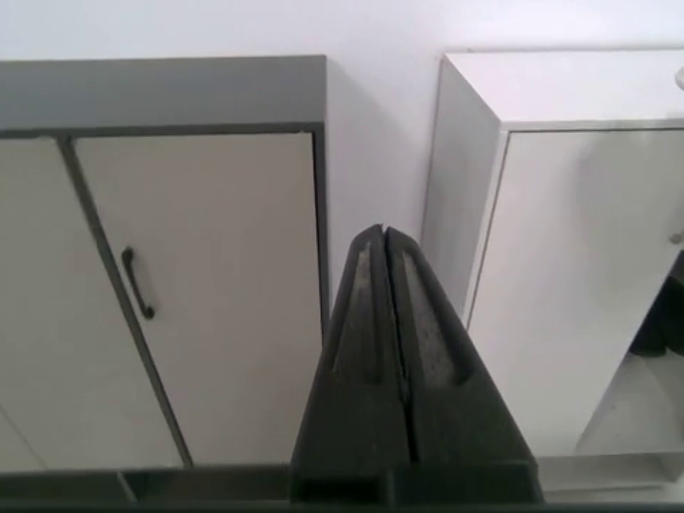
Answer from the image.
> What's the camera's distance to pixel (188, 355) in m?
It's about 0.648 m away.
> Which is the more distant of pixel (42, 327) and pixel (14, 120)?
It's pixel (42, 327).
> From the camera's point of view, which is nearer: pixel (295, 365) or pixel (74, 114)?
Looks like pixel (74, 114).
